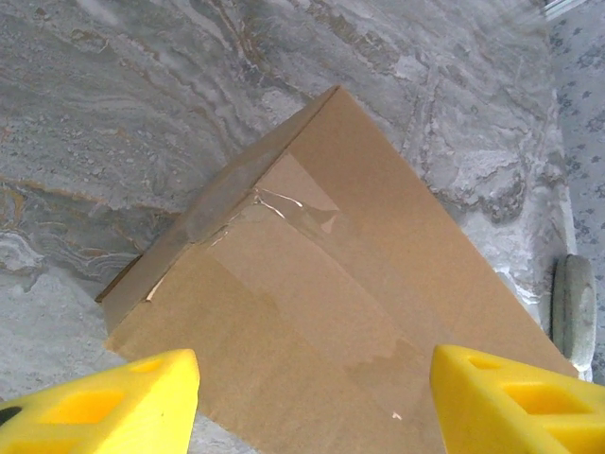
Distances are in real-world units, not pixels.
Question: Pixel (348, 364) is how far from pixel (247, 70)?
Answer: 26.8 cm

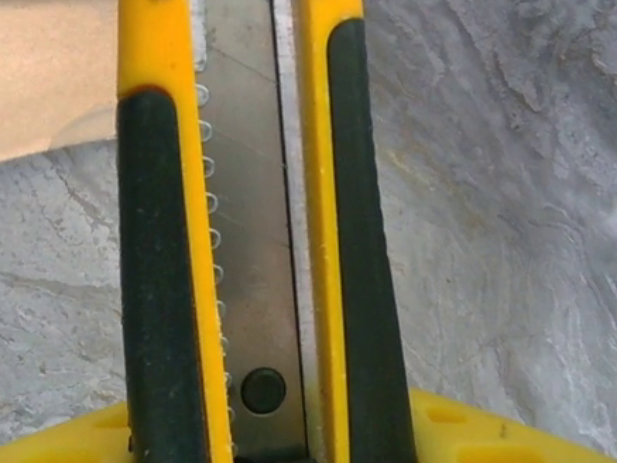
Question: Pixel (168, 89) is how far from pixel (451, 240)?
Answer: 23.7 cm

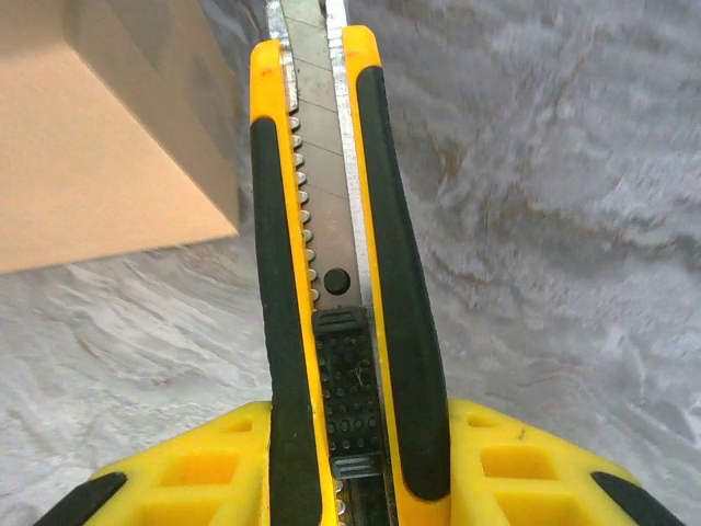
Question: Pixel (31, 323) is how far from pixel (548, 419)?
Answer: 33.3 cm

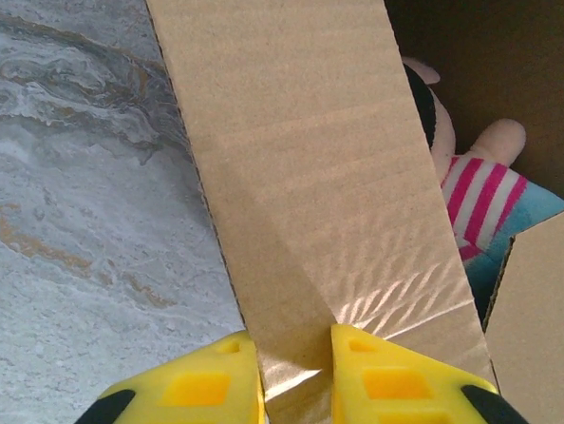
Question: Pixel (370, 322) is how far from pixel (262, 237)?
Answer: 3.5 cm

